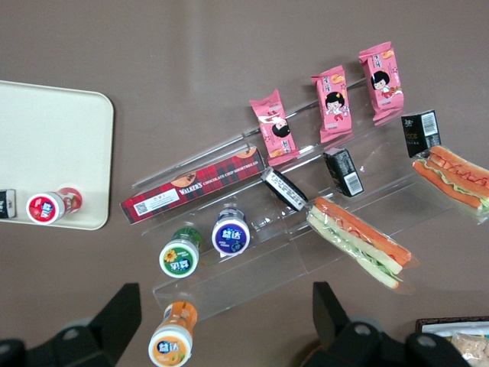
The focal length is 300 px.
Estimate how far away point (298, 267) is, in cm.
60.7
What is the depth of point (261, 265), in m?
0.60
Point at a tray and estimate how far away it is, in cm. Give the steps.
Location: (56, 129)
Opposite edges: (5, 153), (111, 158)
Size in the image = √((111 − 5)² + (158 − 153)²) = 106 px
Physical size ≈ 20.2 cm
Distance = focal length × physical size / size in the image = 300 × 20.2 / 106 = 57.2 cm
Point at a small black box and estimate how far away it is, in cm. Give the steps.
Location: (340, 164)
Opposite edges: (333, 148), (353, 196)
Size in the image = √((353 − 333)² + (196 − 148)²) = 52 px
Physical size ≈ 7.8 cm
Distance = focal length × physical size / size in the image = 300 × 7.8 / 52 = 45.0 cm
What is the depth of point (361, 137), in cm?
57.5
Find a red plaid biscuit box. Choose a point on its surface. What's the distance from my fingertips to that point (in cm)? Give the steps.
Where the fingertips would meet: at (229, 285), depth ≈ 15.5 cm
Red plaid biscuit box: at (245, 164), depth ≈ 46.6 cm
Forward = object depth − fingertip depth = 46.6 − 15.5 = 31.1 cm
Right of the fingertips ≈ 0.6 cm
Down from the fingertips ≈ -8.3 cm
Total distance = √(forward² + right² + down²) = √(31.1² + 0.6² + (-8.3)²) = 32.2 cm
